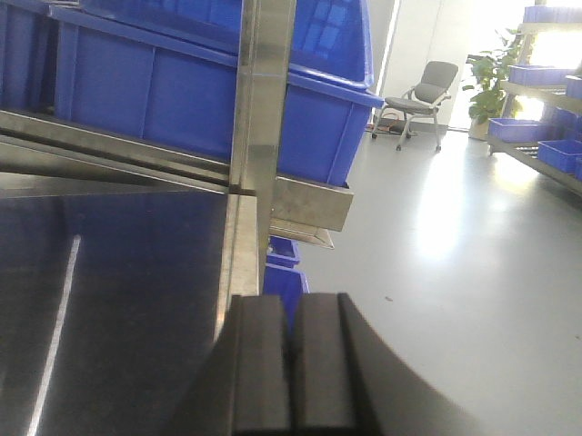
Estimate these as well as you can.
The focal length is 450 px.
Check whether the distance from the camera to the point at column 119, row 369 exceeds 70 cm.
No
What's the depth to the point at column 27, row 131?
60.2 cm from the camera.
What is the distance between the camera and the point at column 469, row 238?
Approximately 233.0 cm.
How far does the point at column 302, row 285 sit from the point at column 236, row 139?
The distance is about 59.7 cm.
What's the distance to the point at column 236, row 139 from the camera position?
About 59.0 cm from the camera.
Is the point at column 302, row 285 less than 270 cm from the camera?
Yes
